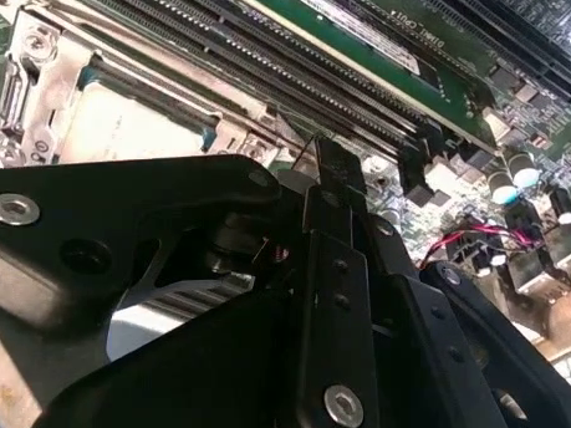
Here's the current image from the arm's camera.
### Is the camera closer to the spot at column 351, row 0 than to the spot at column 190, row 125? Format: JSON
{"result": true}

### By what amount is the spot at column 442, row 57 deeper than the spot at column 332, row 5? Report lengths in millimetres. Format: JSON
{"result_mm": 20}

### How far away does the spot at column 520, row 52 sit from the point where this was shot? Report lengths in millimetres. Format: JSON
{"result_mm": 124}

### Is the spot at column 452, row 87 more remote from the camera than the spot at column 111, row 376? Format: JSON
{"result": true}

